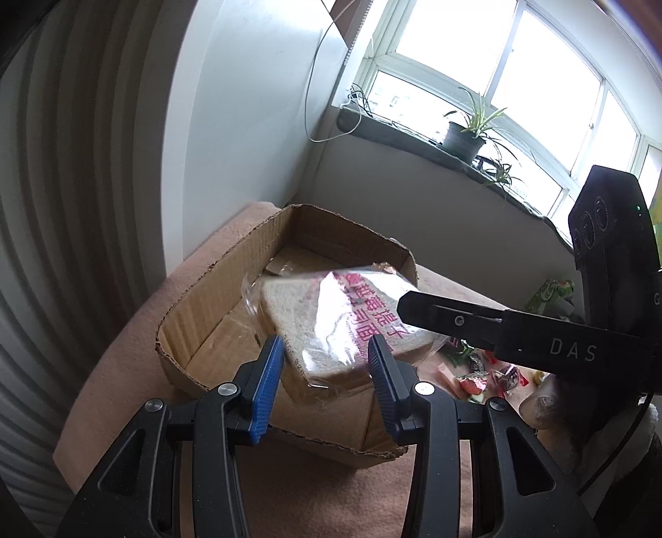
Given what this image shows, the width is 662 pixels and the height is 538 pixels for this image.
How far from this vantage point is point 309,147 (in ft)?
2.313

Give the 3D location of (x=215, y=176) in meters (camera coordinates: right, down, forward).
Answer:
(-0.137, -0.122, 0.277)

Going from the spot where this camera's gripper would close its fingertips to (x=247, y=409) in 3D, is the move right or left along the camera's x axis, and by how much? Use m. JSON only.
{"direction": "left", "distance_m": 0.025}

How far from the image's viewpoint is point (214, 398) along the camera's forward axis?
2.80 inches

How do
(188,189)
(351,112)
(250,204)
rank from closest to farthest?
(188,189), (250,204), (351,112)

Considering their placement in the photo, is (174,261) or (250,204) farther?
(250,204)

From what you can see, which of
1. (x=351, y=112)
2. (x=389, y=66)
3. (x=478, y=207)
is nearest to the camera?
(x=351, y=112)

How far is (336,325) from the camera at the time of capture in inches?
4.98

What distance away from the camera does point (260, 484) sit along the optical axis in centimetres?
12.6

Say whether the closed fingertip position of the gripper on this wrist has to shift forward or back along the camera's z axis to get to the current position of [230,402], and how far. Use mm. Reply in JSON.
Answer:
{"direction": "back", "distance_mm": 60}

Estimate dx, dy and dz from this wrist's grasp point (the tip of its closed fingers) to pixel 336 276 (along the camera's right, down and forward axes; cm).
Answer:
(0.7, -3.4, 2.1)

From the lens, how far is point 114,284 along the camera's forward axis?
0.273 m

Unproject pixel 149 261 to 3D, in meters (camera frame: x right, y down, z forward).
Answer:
(-0.191, -0.015, 0.227)

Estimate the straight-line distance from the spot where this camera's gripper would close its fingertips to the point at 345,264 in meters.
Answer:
0.226

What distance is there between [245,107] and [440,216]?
71.6 centimetres

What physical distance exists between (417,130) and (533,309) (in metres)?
1.176

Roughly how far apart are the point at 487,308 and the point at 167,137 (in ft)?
0.785

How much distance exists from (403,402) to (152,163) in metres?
0.231

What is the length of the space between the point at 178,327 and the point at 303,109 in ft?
1.700

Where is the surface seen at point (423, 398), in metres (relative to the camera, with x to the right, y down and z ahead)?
(0.031, 0.039, 0.070)

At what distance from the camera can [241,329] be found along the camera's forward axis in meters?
0.218

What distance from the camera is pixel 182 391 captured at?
158 mm

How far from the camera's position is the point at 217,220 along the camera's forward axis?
33.5cm

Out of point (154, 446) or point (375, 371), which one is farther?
point (375, 371)

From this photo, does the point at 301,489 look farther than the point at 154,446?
Yes

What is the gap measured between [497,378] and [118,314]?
564 mm

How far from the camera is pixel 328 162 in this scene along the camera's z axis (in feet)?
2.494
